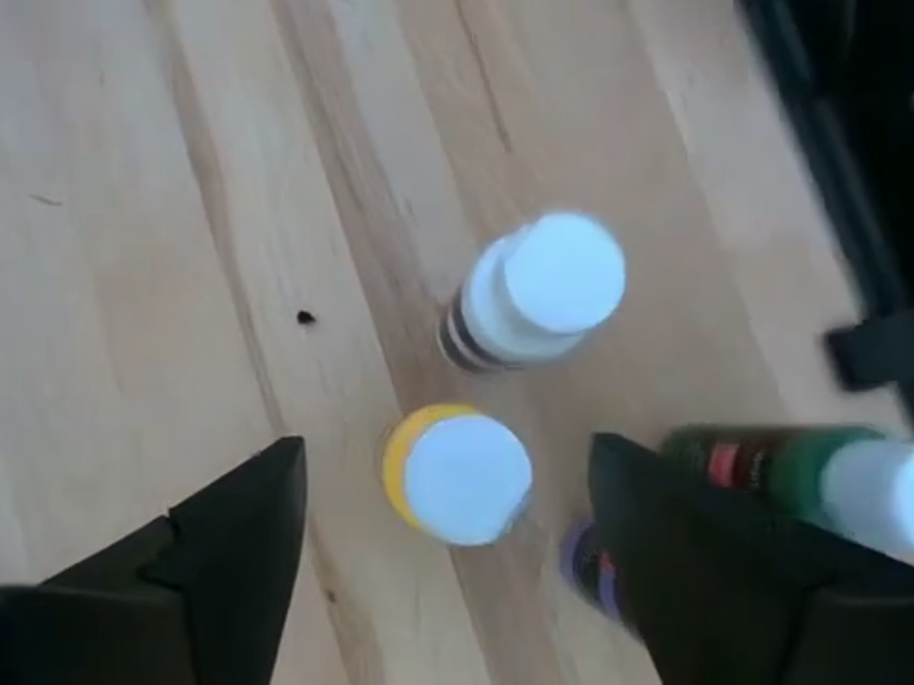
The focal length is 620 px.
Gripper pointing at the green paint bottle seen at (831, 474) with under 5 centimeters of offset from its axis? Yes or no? no
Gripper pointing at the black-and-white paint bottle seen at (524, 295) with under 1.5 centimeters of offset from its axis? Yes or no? no
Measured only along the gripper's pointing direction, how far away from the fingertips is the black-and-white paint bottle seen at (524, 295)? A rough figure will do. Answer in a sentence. The forward distance from the fingertips along the tool axis to the black-and-white paint bottle seen at (524, 295) is 3 centimeters.
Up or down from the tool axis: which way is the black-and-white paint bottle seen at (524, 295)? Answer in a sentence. In the gripper frame, the vertical direction toward the black-and-white paint bottle seen at (524, 295) is up.
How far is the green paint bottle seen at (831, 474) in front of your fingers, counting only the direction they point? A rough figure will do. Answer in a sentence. The forward offset of the green paint bottle seen at (831, 474) from the gripper's fingertips along the gripper's pointing direction is 3 centimeters.
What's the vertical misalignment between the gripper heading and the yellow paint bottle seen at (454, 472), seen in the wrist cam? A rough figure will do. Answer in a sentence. The vertical component of the yellow paint bottle seen at (454, 472)'s offset from the gripper axis, in the wrist image, is 1 centimeter down.
